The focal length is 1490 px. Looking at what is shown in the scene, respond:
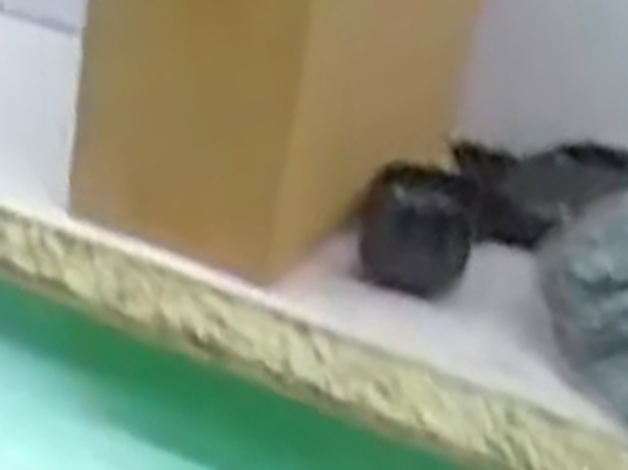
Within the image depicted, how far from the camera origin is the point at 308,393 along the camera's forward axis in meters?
0.612

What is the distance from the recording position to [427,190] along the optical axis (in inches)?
31.01

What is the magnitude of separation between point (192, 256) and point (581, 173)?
0.223m

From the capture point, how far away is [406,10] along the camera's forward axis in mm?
791

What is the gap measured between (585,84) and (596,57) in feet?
0.070

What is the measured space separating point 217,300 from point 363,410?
0.096 meters

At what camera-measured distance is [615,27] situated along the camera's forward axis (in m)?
0.963

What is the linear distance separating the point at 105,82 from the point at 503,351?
0.221 meters

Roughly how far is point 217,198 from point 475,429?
0.553 feet

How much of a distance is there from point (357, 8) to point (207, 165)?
5.68 inches

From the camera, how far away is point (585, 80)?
99.6 centimetres

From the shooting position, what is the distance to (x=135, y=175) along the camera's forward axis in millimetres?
705

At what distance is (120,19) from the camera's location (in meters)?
0.680

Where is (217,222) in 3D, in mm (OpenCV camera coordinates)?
(-45, -6, 694)

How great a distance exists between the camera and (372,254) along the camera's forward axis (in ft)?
2.314

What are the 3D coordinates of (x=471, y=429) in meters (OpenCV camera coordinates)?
(0.063, 0.078, 0.605)

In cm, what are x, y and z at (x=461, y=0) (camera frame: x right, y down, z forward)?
(7.9, -12.5, 80.1)

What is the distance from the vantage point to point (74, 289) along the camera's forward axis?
0.665 metres
